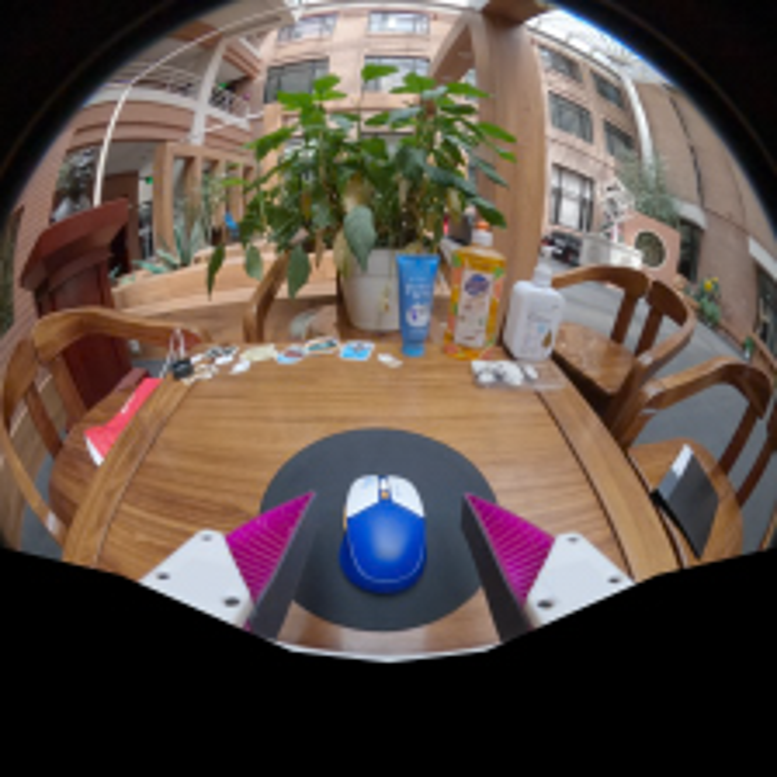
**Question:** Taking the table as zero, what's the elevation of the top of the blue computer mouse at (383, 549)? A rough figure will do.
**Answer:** 4 cm

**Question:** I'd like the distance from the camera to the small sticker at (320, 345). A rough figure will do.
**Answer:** 51 cm

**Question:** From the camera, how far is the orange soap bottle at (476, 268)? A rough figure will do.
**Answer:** 40 cm

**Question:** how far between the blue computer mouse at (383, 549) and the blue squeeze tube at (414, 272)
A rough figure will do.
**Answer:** 36 cm

